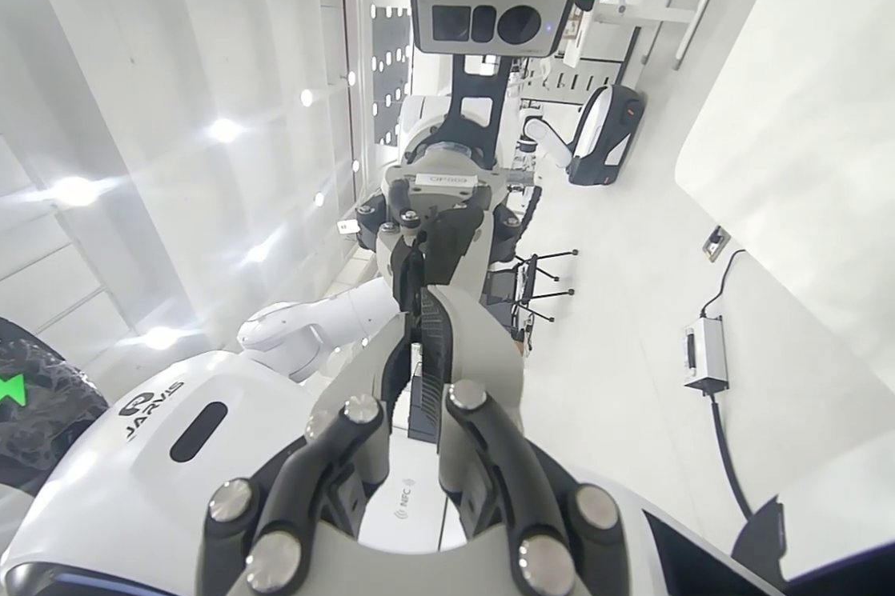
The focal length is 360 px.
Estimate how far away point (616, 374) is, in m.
2.092
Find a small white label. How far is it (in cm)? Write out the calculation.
Location: (437, 180)
Edges: (414, 179), (477, 182)
Apparent size = √((477 - 414)² + (182 - 179)²) = 63 px
Actual size ≈ 3.5 cm
Distance = focal length × actual size / apparent size = 360 × 3.5 / 63 = 20.0 cm
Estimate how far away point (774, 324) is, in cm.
110.5
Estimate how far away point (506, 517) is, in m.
0.067
